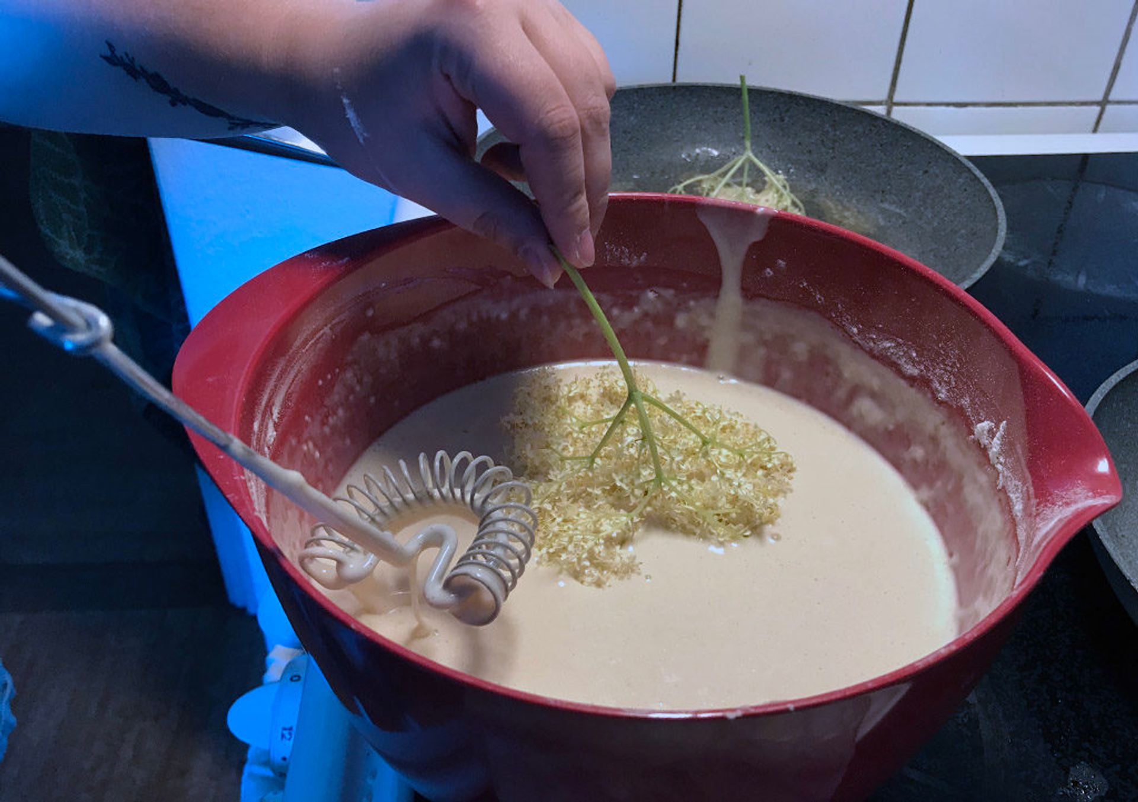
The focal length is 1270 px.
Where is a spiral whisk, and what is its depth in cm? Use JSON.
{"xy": [436, 491], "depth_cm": 41.0}
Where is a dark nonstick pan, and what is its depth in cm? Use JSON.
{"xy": [815, 166], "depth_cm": 61.3}
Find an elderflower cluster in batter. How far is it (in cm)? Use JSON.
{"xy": [626, 473], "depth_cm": 43.1}
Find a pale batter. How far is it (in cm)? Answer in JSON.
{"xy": [691, 586], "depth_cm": 40.7}
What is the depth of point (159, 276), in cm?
51.9
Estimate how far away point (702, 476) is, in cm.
43.5
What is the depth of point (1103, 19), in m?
0.66
